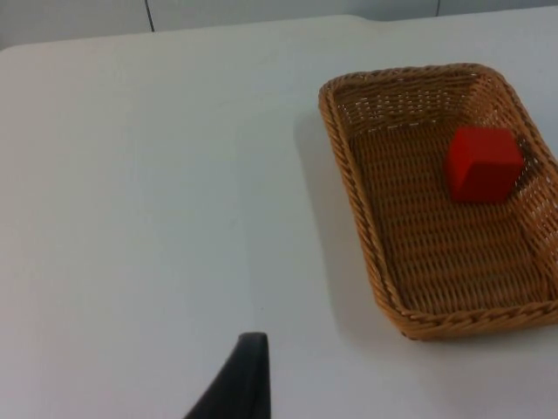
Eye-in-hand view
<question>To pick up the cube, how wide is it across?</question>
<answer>approximately 7.2 centimetres</answer>
